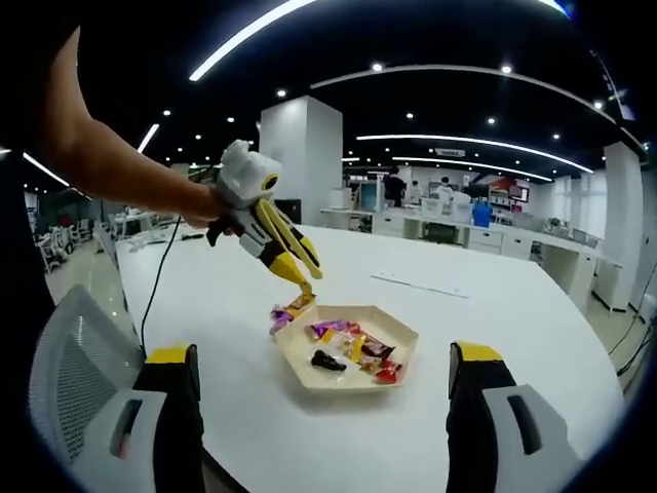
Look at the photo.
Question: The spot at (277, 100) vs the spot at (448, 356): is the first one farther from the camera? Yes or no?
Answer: Yes.

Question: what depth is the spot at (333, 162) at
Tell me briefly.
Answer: About 3305 millimeters from the camera.

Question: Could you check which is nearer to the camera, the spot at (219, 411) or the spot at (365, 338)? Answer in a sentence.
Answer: That would be the spot at (219, 411).

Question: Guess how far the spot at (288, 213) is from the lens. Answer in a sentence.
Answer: The camera is 2946 millimeters from the spot at (288, 213).

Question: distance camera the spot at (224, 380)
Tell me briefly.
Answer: Somewhere near 236 millimeters.

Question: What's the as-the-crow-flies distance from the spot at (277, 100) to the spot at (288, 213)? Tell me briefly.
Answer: About 2117 millimeters.

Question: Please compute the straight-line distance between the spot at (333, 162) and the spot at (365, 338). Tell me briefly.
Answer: Best guess: 3366 millimeters.

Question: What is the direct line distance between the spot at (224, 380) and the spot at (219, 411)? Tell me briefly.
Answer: Best guess: 56 millimeters.

